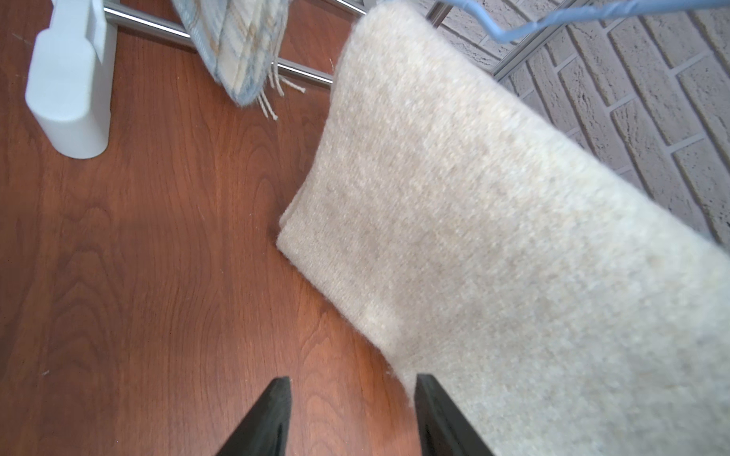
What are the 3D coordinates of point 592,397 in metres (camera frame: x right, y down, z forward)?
(0.119, 0.083, 0.142)

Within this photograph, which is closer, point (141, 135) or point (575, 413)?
point (575, 413)

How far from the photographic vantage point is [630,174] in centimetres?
54.1

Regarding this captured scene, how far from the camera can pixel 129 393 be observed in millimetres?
177

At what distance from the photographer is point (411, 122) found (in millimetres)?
139

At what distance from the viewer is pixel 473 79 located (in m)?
0.130

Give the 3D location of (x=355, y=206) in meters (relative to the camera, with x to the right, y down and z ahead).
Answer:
(-0.007, -0.014, 0.184)

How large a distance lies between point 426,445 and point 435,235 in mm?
100

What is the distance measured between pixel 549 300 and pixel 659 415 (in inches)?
2.55

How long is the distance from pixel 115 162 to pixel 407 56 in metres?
0.247

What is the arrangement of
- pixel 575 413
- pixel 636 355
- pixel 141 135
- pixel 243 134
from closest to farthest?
pixel 636 355 < pixel 575 413 < pixel 141 135 < pixel 243 134

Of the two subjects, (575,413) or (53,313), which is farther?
(53,313)

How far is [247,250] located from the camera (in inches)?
9.72

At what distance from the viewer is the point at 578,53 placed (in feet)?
2.018

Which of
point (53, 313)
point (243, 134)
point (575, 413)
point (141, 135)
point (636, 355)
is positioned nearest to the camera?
point (636, 355)

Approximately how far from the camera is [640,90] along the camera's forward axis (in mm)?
533

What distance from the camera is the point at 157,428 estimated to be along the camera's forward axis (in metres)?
0.178

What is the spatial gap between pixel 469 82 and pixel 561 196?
0.065 meters

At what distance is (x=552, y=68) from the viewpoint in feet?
2.161

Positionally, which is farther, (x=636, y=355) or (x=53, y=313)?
(x=53, y=313)

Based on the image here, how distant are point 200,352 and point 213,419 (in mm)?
47

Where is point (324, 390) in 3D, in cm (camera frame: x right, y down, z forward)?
(-3.8, 14.1, 24.2)

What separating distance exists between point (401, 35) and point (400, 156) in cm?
5.3
